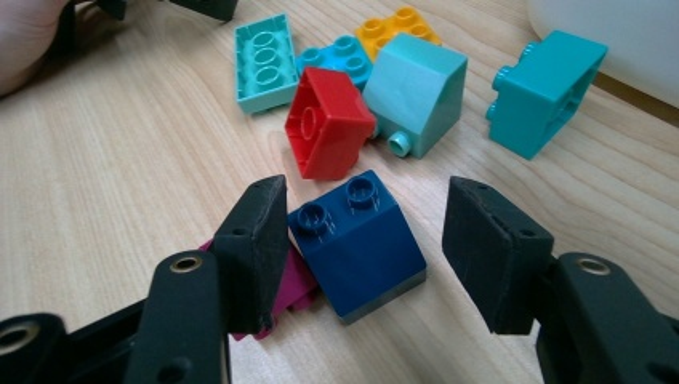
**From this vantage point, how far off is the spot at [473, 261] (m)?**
0.08 m

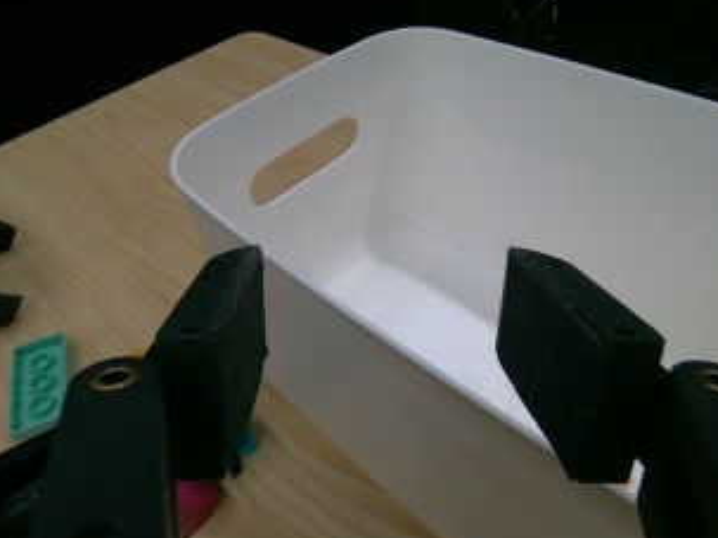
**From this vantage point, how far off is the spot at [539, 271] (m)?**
0.09 m

